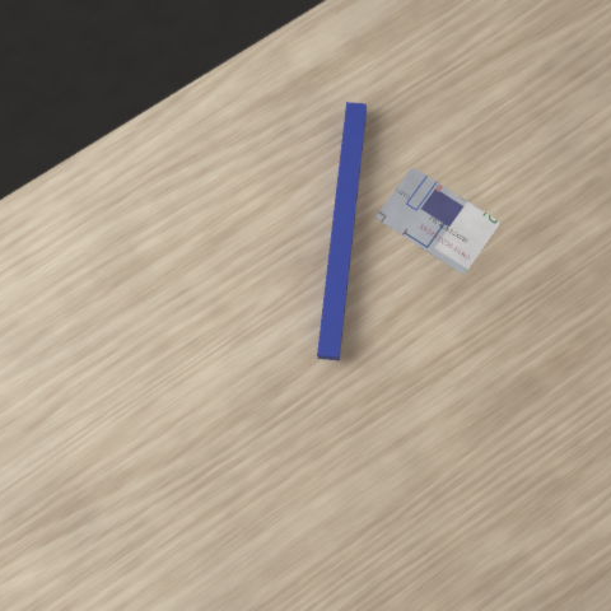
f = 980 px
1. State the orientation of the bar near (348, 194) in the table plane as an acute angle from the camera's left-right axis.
83°
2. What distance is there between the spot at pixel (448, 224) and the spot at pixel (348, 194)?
8.4 cm
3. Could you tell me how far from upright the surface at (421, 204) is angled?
90°
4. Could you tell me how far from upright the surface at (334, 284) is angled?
90°
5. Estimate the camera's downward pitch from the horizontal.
74°
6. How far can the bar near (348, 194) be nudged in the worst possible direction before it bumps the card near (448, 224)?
1.7 cm
